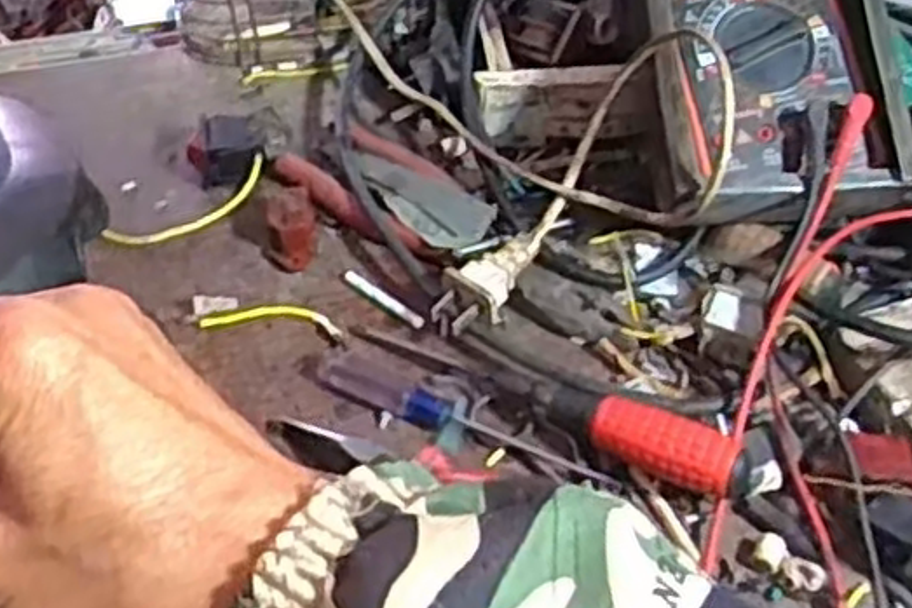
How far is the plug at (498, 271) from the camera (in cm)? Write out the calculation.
Endpoints: (446, 279), (564, 201)
Real size ≈ 6.3 cm
Apparent size = √((564 - 446)² + (279 - 201)²) = 141 px
Focal length ≈ 1090 px
Depth = focal length · real size / apparent size = 1090 · 6.3 / 141 = 48.7 cm
